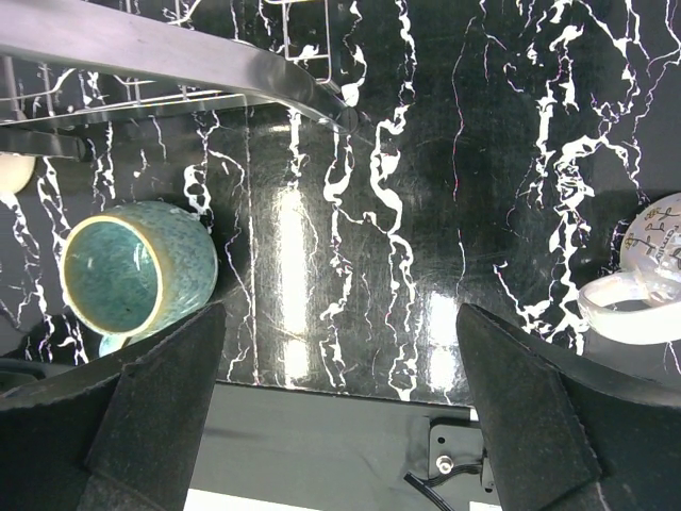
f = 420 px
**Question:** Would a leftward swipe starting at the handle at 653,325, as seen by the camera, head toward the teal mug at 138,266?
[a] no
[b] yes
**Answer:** [b]

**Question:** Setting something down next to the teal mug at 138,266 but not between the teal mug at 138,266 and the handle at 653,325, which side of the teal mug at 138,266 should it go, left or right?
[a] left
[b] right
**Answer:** [a]

